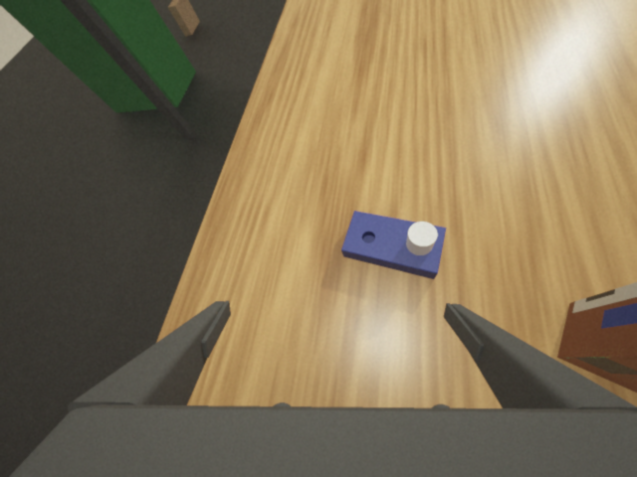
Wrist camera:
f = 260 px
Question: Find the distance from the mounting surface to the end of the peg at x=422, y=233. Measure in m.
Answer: 0.015

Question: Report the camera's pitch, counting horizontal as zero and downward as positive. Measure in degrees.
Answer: 62

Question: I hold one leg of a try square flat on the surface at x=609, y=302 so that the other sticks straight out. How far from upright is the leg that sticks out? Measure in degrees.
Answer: 90

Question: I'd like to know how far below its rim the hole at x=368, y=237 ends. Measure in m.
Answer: 0.006

